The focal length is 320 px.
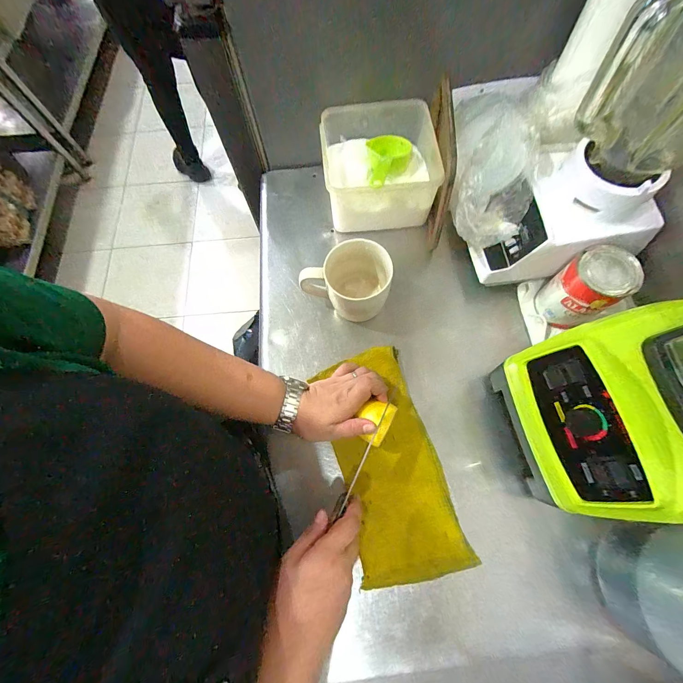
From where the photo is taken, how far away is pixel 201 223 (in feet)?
6.261

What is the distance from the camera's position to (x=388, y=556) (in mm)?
385

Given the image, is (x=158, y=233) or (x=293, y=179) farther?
(x=158, y=233)

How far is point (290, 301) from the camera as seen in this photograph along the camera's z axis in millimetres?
515

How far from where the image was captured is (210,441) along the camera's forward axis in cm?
35.6

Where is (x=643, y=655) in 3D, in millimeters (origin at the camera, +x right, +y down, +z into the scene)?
(331, 344, 348)

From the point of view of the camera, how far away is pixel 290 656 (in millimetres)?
248

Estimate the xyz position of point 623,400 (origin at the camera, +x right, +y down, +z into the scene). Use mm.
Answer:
(251, 52, 282)

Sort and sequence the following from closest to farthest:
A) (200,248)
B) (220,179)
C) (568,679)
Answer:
(568,679)
(200,248)
(220,179)

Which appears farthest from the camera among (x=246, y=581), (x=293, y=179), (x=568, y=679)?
(x=293, y=179)

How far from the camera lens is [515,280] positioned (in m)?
0.471

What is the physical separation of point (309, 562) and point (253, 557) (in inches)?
2.72

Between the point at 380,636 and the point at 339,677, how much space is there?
2.42 inches

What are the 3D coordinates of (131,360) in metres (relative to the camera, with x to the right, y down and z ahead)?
(-0.220, 0.020, 0.332)

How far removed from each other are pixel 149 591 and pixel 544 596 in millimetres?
432

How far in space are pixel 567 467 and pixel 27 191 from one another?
8.548ft

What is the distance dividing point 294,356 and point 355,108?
420 millimetres

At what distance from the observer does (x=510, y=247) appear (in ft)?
1.441

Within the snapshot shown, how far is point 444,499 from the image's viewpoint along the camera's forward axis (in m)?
0.411

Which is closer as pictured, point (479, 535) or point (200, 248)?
point (479, 535)

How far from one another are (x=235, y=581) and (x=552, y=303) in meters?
0.523

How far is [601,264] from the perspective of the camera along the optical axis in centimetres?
39.2

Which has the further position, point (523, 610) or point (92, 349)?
point (523, 610)
